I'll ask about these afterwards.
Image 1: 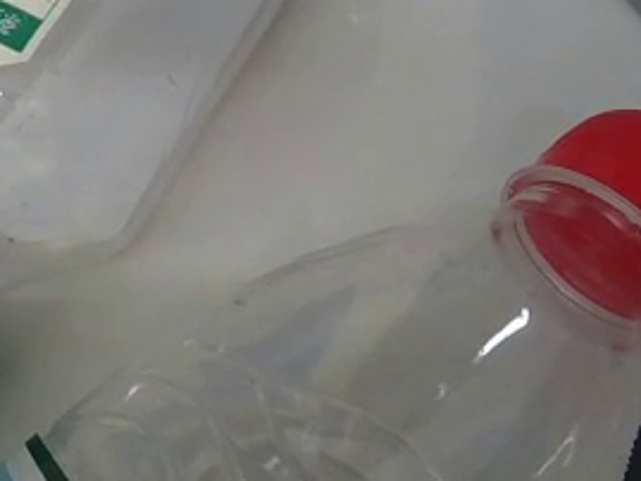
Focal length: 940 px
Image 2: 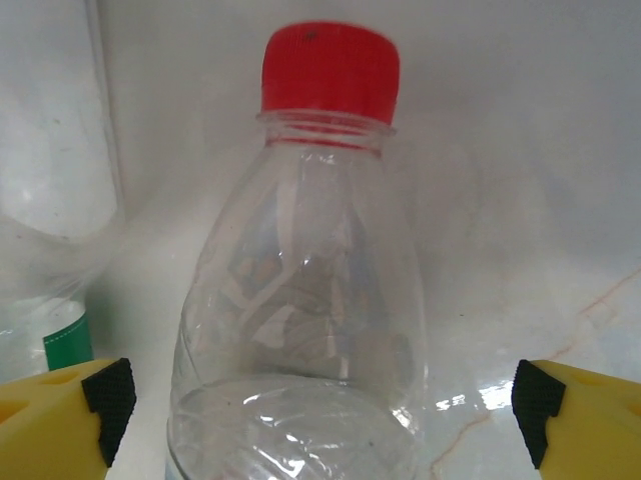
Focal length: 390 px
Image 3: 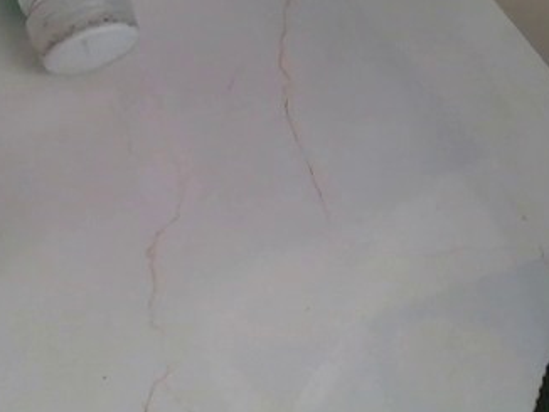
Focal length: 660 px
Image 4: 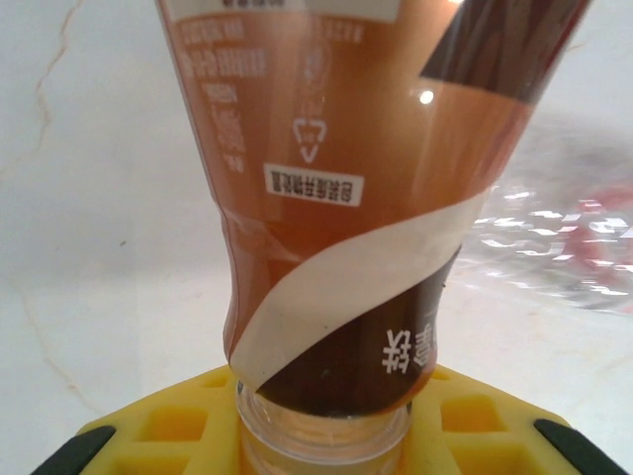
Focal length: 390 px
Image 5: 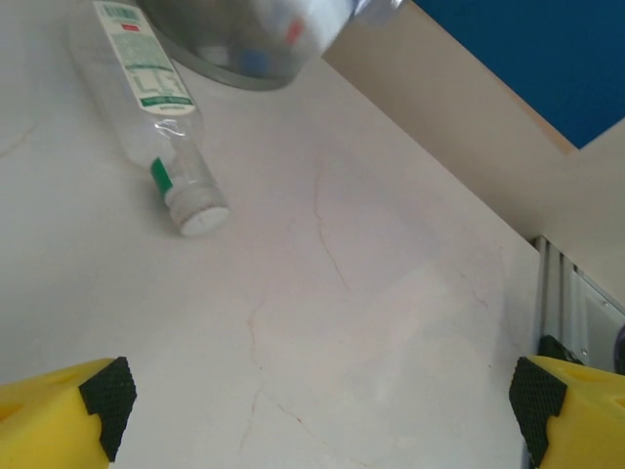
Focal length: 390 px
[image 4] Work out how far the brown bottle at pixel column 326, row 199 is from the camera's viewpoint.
The depth is 52 mm.
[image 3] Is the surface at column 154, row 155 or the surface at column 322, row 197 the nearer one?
The surface at column 154, row 155 is closer to the camera.
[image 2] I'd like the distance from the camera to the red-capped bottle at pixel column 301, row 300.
Around 121 mm.
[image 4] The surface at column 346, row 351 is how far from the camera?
Close to 58 mm.
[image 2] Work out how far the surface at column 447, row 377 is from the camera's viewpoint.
The depth is 131 mm.
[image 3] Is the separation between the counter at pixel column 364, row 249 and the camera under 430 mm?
Yes.
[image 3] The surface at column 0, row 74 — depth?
Roughly 244 mm.
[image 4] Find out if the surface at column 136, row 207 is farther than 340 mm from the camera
No.
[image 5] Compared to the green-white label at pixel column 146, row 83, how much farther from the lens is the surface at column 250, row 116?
I'd say 139 mm.
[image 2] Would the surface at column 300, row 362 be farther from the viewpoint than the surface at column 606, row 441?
Yes.
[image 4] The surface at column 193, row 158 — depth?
Close to 199 mm.
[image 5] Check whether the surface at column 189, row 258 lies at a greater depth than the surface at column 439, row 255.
No.
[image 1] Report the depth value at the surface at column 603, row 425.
It's 168 mm away.
